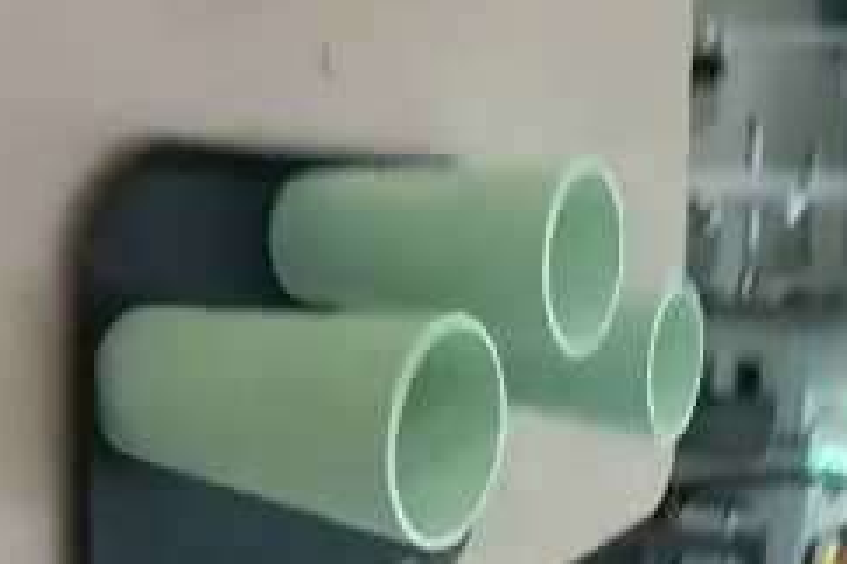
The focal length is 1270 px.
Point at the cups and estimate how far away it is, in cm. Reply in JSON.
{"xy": [421, 345], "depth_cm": 44.7}
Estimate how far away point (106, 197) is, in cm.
51.9
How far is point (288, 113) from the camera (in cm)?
63.6
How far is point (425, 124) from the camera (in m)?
0.752
